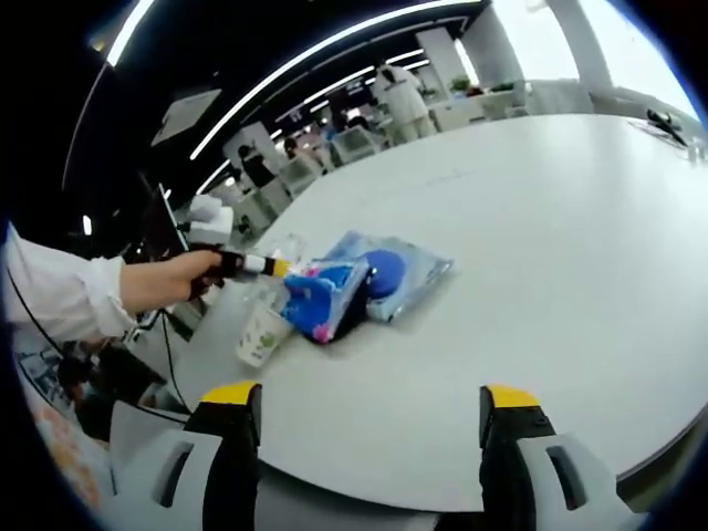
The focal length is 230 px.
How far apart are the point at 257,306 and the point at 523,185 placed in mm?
489

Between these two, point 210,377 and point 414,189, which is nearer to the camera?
point 210,377

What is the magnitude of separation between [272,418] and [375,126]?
10.499 ft

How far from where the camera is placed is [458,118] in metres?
2.438

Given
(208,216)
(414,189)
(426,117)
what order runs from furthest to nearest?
(426,117)
(414,189)
(208,216)

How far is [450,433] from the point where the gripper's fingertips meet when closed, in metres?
0.093

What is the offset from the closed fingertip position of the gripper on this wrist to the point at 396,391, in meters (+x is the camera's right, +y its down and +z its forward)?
(0.018, 0.053, 0.071)

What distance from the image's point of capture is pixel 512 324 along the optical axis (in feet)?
0.621

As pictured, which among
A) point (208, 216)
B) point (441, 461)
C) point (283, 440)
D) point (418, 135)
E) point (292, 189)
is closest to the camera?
point (441, 461)

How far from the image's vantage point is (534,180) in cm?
33.3

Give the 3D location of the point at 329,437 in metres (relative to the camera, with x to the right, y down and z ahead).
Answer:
(-0.035, 0.158, 0.186)

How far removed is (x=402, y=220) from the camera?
428 mm

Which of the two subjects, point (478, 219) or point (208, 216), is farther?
point (478, 219)

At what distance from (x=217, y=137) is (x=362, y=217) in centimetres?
522.5

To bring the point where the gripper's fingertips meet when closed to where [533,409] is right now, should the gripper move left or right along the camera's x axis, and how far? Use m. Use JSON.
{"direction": "right", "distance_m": 0.057}

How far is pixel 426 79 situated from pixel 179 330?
5.922 metres

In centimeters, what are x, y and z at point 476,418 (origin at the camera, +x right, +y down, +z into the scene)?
(8.8, 11.4, 14.6)

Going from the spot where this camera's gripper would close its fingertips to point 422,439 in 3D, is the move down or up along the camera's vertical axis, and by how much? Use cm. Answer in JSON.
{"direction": "down", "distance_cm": 7.9}

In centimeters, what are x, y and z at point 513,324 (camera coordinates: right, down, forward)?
(14.2, 4.7, 18.8)

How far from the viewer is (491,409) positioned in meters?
0.072

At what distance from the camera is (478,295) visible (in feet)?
0.766

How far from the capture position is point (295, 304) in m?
0.328

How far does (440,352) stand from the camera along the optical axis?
0.208 m

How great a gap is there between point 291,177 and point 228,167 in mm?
2626

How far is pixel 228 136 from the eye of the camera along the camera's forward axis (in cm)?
368.5

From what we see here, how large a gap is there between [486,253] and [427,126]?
8.950ft

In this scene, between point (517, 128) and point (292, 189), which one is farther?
point (292, 189)
